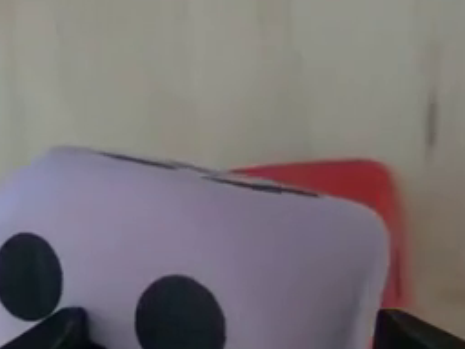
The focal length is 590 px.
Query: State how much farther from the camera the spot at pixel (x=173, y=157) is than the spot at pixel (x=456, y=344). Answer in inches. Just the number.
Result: 6.8
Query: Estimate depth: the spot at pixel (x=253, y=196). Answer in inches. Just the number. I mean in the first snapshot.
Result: 4.2
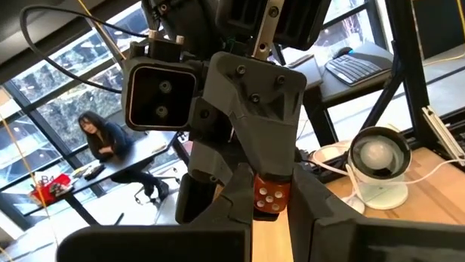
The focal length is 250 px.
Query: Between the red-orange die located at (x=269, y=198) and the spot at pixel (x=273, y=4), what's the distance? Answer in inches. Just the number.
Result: 3.7
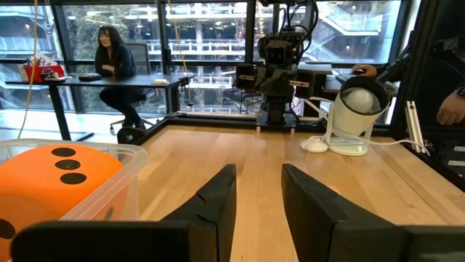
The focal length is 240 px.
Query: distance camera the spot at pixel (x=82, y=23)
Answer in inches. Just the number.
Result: 121.4
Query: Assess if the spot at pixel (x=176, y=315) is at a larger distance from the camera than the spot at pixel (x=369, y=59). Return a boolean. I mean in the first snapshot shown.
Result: False
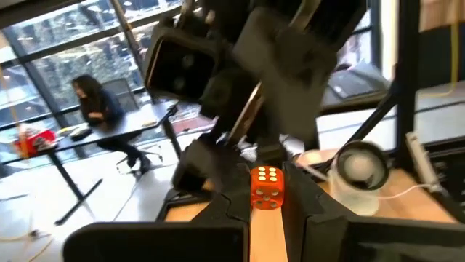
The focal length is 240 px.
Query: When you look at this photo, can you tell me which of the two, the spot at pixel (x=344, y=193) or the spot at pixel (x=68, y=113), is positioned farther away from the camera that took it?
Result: spot at pixel (x=68, y=113)
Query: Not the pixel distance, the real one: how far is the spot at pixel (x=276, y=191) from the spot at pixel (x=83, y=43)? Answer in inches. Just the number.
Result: 149.1
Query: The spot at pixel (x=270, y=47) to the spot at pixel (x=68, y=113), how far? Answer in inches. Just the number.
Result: 161.4
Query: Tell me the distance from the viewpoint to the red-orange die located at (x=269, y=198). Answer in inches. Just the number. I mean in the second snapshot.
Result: 3.7
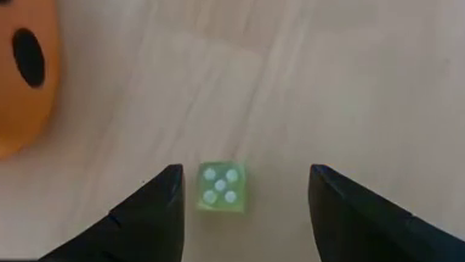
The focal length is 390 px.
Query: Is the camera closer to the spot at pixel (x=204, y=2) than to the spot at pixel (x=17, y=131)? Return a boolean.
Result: False
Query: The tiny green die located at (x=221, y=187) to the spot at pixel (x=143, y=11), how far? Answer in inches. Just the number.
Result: 2.7
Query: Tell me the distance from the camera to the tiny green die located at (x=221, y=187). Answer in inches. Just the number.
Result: 5.0
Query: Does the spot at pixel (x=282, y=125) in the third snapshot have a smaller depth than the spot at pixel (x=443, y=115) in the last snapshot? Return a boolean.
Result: False
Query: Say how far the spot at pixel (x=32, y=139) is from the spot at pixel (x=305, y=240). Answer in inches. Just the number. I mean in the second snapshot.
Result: 159.4
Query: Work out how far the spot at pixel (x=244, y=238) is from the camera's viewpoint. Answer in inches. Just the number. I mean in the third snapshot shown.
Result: 15.1
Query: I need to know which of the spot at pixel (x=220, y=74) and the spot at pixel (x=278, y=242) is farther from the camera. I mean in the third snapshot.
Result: spot at pixel (x=220, y=74)
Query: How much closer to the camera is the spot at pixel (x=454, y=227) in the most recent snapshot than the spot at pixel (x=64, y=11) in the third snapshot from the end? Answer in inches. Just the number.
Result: 115.3
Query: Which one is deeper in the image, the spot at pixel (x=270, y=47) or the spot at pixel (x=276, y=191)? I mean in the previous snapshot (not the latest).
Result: spot at pixel (x=270, y=47)
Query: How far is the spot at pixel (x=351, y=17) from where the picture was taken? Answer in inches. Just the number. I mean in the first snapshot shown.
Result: 9.7
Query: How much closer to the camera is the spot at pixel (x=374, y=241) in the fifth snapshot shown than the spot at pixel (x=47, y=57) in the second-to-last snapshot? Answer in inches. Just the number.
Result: 120.5
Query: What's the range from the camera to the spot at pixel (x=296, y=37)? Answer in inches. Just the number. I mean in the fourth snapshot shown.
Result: 5.9
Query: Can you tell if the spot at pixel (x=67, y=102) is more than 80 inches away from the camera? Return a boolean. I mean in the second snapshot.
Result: True
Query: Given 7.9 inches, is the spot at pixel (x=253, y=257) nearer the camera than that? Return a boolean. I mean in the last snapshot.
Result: True
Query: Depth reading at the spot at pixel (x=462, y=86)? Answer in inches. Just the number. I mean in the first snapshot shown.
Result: 9.3
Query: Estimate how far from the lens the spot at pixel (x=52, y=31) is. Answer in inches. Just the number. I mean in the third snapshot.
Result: 122.3
